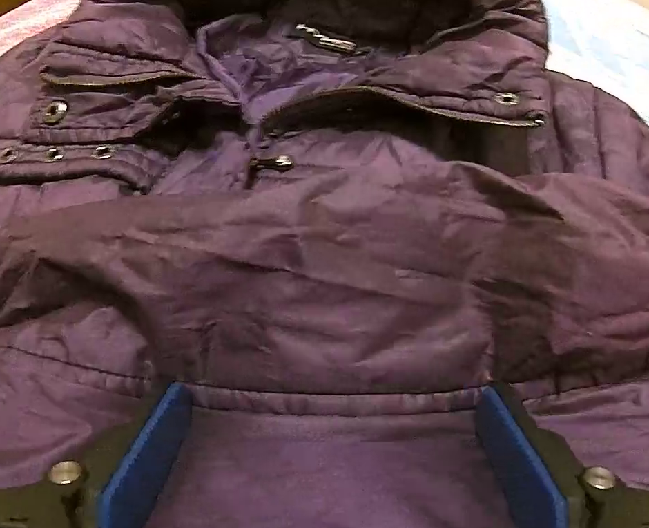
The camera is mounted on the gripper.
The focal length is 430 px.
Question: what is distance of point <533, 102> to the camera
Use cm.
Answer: approx. 12.4 cm

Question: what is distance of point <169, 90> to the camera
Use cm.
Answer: approx. 15.4 cm

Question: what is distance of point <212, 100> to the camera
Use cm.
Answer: approx. 14.6 cm

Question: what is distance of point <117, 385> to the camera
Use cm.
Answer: approx. 9.5 cm

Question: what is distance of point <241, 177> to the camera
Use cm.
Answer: approx. 14.0 cm

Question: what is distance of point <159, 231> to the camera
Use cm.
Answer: approx. 9.9 cm

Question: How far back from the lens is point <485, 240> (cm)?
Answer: approx. 9.8 cm

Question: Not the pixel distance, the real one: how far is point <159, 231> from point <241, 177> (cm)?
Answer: approx. 4.8 cm

